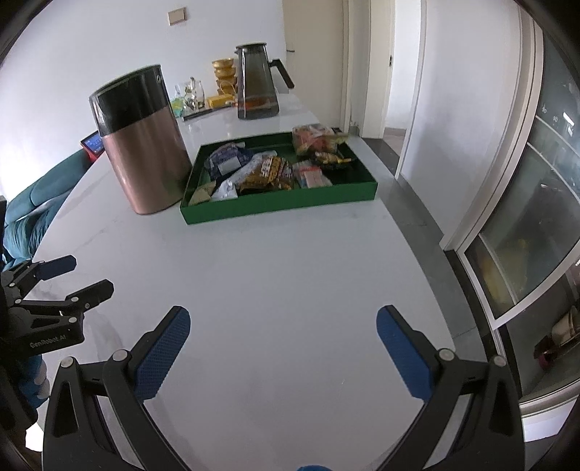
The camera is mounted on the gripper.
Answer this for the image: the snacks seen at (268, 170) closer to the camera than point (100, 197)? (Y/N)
Y
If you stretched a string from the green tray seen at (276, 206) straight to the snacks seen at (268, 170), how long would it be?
about 0.057 m
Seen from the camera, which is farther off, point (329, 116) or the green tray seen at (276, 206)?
point (329, 116)
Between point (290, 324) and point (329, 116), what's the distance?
about 2.574 m
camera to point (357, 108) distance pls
about 2.022 m
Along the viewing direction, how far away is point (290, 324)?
about 0.214 m
